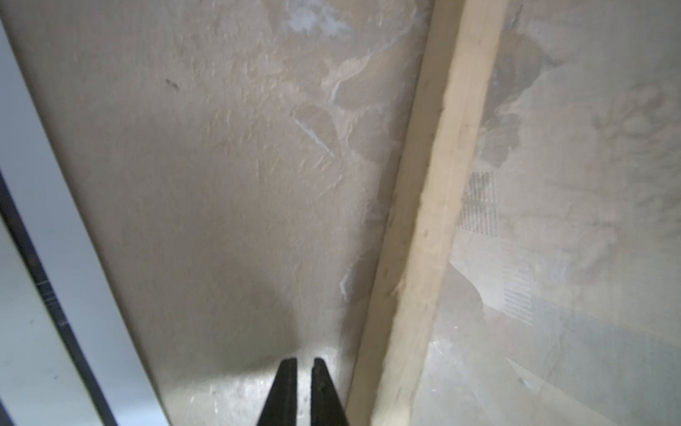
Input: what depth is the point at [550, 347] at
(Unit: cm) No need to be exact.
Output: 13 centimeters
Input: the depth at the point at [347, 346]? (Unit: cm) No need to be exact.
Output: 11 centimeters
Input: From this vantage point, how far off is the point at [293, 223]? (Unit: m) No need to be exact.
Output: 0.10 meters
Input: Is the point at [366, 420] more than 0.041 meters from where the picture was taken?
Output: yes
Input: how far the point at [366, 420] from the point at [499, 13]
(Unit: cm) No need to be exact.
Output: 14 centimeters
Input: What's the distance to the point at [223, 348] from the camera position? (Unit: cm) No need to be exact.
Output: 10 centimeters
